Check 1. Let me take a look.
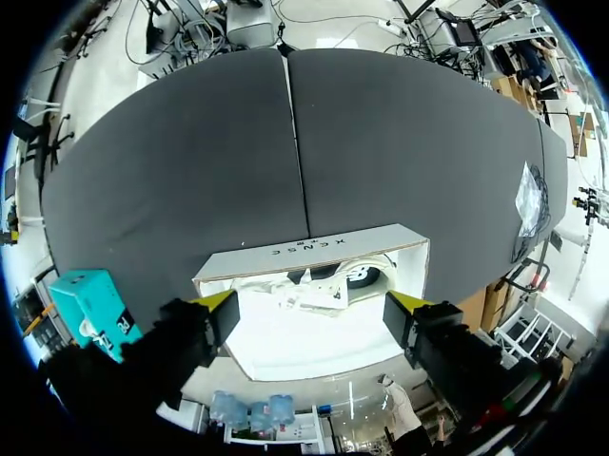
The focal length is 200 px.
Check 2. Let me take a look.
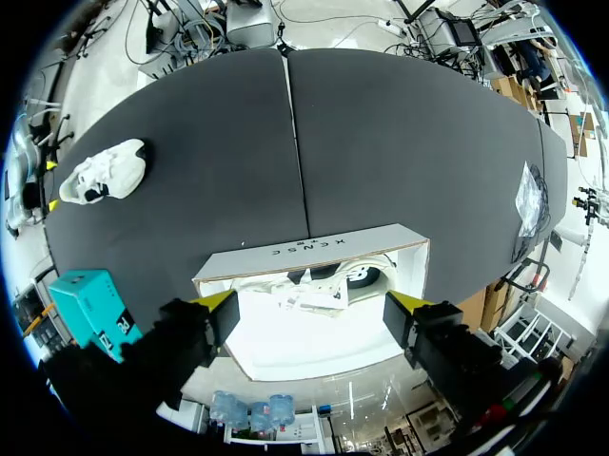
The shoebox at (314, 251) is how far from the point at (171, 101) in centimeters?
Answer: 40.2cm.
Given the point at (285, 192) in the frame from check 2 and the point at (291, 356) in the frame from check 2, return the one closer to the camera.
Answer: The point at (285, 192) in the frame from check 2.
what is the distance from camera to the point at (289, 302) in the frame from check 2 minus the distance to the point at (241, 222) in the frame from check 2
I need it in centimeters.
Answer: -5.5cm.
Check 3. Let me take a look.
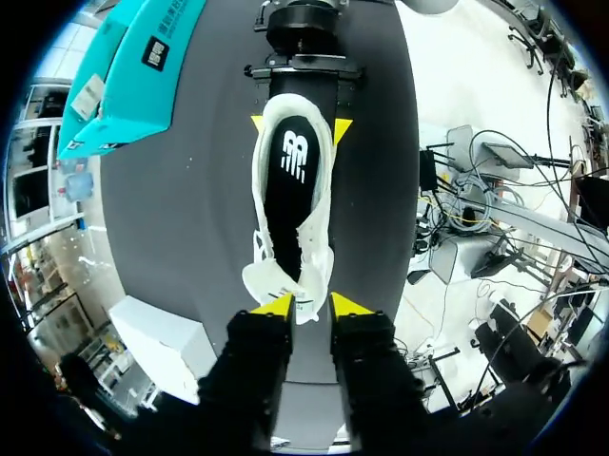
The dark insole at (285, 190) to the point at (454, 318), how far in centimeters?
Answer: 177.7cm.
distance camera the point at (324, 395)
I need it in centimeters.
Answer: 40.5cm.
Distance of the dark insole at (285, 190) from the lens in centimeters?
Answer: 23.4cm.
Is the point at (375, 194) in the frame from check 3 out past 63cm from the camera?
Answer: No.
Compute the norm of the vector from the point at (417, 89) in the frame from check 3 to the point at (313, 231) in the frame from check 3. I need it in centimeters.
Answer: 116.0cm.
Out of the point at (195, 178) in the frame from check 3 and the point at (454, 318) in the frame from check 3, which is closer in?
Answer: The point at (195, 178) in the frame from check 3.
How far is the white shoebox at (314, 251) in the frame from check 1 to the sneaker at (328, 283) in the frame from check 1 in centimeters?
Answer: 5.6cm.
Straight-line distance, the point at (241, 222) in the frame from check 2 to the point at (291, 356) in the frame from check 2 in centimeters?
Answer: 33.8cm.
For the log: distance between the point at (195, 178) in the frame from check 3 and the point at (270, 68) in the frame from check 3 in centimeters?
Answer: 20.0cm.
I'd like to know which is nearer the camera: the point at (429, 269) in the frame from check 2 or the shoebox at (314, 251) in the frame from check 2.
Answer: The shoebox at (314, 251) in the frame from check 2.
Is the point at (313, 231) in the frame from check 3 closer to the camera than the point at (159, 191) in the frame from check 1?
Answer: Yes.
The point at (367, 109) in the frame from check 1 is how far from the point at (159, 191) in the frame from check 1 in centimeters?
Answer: 43.1cm.
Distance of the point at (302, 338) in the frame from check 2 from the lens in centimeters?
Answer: 41.7cm.
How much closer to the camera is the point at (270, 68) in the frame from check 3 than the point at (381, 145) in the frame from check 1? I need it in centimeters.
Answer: 15.4cm.
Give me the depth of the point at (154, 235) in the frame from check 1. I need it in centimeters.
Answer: 33.1cm.
